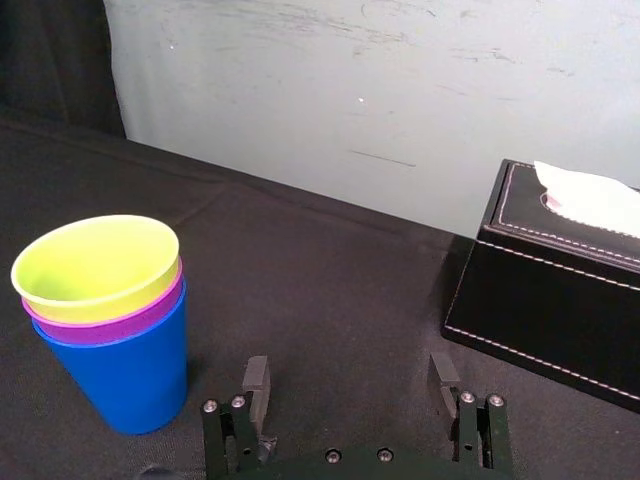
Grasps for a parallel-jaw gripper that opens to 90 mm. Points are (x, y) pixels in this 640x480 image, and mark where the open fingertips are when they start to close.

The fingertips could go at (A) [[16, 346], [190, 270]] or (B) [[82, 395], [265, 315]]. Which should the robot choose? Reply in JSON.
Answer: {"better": "A", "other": "slips"}

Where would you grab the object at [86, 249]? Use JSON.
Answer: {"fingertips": [[3, 337], [203, 276]]}

